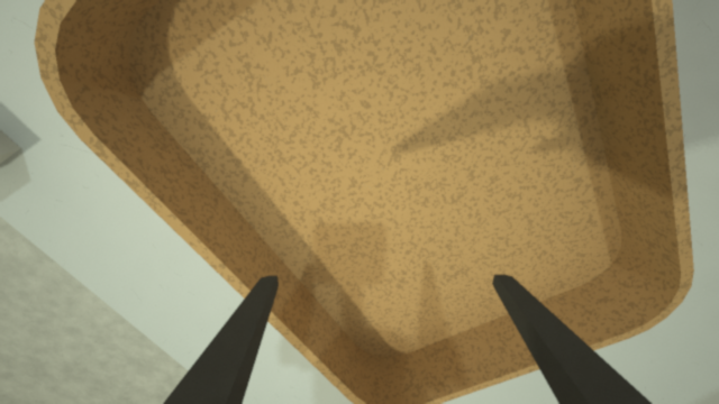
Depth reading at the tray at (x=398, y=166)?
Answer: 18.3 cm
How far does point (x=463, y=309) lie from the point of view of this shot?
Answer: 23.9 cm
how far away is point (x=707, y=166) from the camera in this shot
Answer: 19.2 cm
